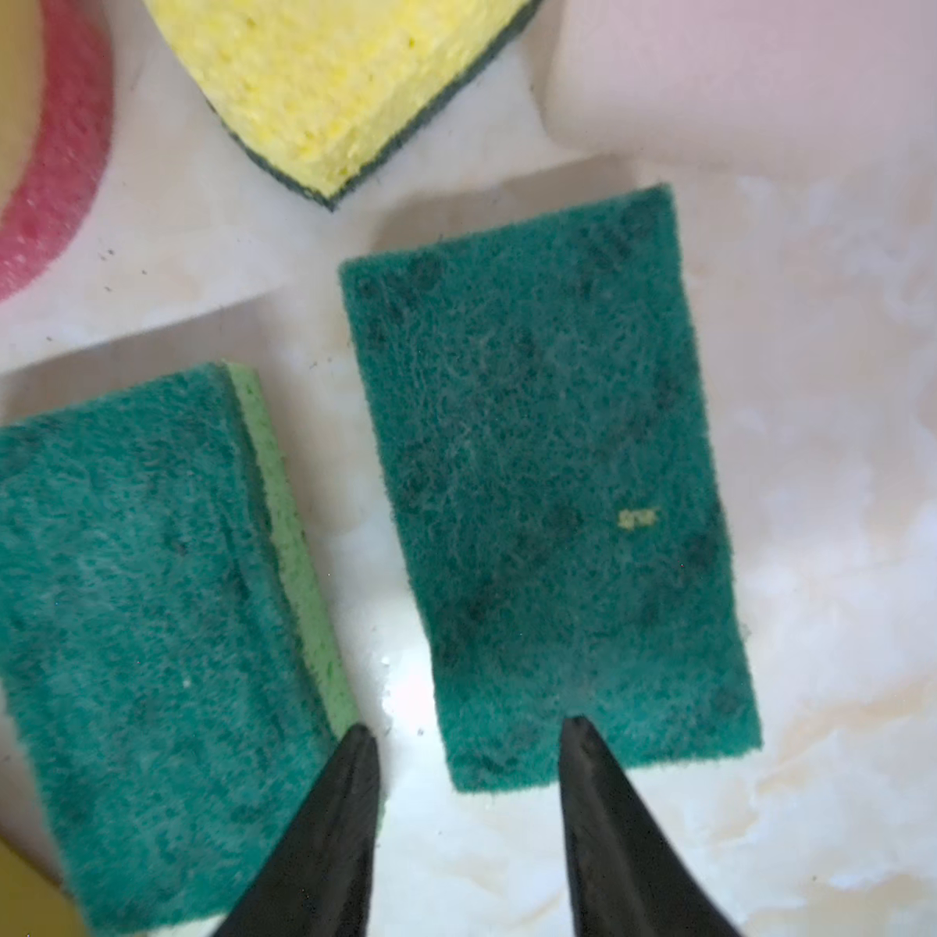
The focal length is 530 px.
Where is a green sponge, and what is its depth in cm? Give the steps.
Pixel: (522, 329)
Endpoints: (396, 521), (713, 468)
Apparent size = √((713 - 396)² + (521 - 468)²) = 321 px
Actual size ≈ 6.4 cm
Distance = focal length · actual size / apparent size = 530 · 6.4 / 321 = 10.6 cm
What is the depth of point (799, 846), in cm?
14.2
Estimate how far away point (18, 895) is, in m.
0.137
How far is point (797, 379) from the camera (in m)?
0.128
